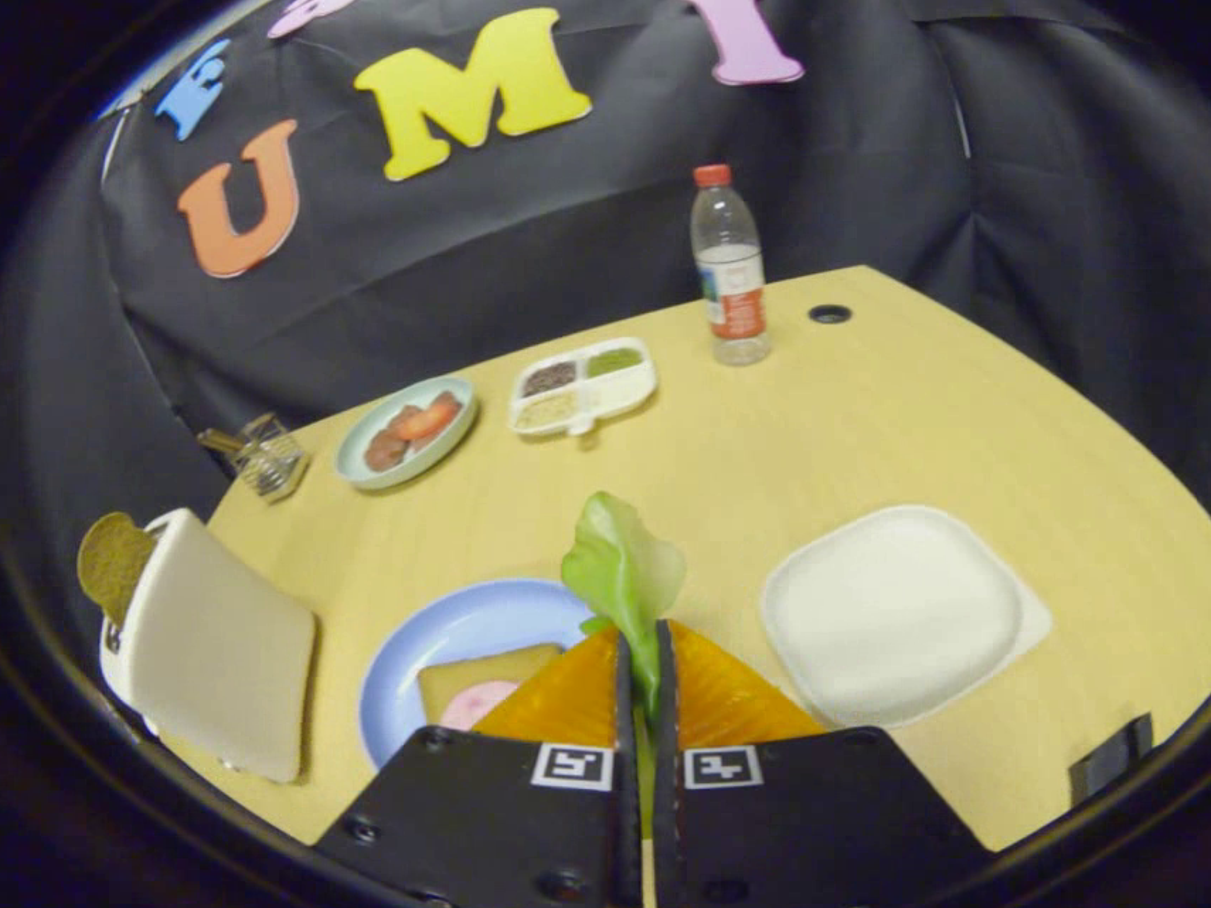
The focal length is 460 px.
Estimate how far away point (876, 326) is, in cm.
48.9
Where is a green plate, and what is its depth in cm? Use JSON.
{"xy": [407, 434], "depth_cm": 47.2}
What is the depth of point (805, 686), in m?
0.188
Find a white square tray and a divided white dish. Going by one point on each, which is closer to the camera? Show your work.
White square tray: pixel (894, 612), depth ≈ 21.0 cm
Divided white dish: pixel (582, 386), depth ≈ 48.0 cm
Comparison: 21.0 < 48.0
Closer to the camera: white square tray
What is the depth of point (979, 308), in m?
0.743
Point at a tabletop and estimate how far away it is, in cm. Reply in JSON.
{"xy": [880, 431], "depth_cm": 34.8}
